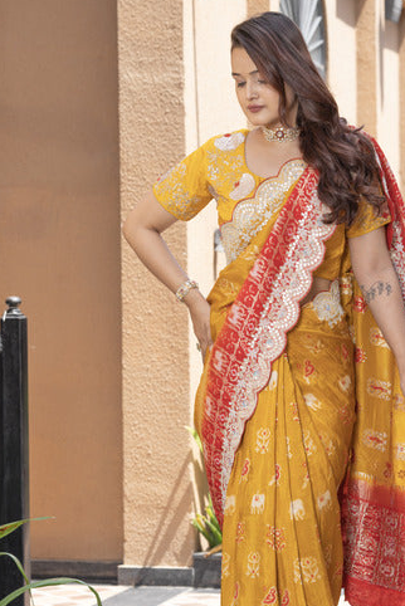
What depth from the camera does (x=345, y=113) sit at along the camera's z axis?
11.1 metres

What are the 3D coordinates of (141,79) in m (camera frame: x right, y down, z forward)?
(-0.28, -1.01, 7.46)

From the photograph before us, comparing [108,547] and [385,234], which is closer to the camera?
[385,234]

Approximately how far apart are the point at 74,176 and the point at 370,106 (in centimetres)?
423

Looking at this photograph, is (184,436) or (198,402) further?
(184,436)

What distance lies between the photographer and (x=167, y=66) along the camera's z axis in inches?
292

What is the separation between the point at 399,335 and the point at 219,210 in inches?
24.4

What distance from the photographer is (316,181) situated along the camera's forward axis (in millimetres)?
4454

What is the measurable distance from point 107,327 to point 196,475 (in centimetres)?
81

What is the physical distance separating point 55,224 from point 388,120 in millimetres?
4919

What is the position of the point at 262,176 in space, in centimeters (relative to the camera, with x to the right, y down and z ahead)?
(17, -35, 454)

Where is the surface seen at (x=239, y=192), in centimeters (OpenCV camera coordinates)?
(10, -30, 455)

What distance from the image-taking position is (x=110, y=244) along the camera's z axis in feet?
25.2

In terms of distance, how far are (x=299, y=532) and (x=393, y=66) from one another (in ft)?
28.3

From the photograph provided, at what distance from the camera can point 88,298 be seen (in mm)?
7735

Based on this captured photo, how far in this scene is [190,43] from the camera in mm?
7521

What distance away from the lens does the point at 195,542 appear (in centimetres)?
747

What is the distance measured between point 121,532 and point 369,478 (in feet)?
10.4

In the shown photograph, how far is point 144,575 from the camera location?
7.51m

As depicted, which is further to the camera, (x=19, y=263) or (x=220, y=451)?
(x=19, y=263)

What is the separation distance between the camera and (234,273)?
4.55m
